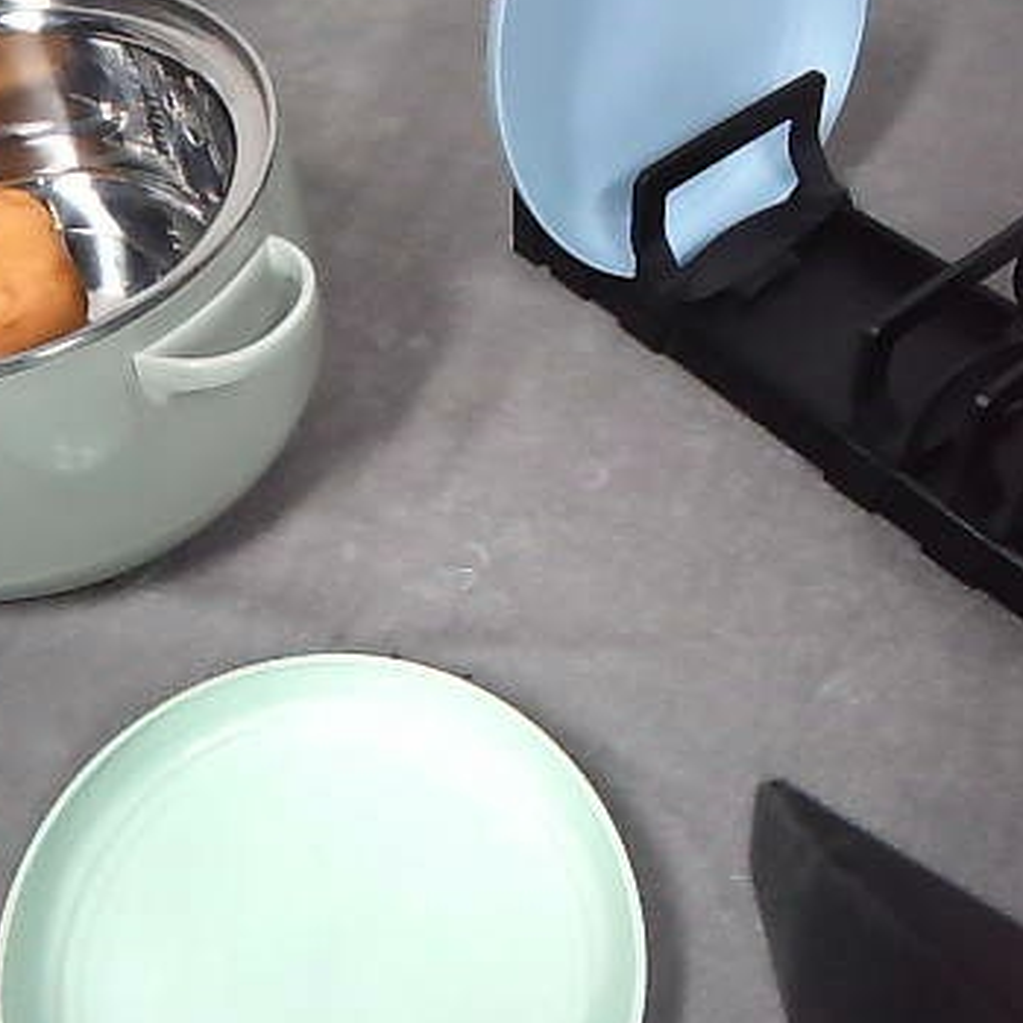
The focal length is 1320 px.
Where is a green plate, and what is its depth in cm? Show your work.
Location: (320, 957)
Endpoints: (1, 936), (643, 936)
Span in pixels = 643 - 1 = 642 px
True span ~ 20.1 cm
Depth = focal length * true span / span in pixels = 1320 * 20.1 / 642 = 41.3 cm
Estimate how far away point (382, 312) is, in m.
0.612
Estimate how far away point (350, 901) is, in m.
0.434
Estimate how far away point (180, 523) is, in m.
0.501
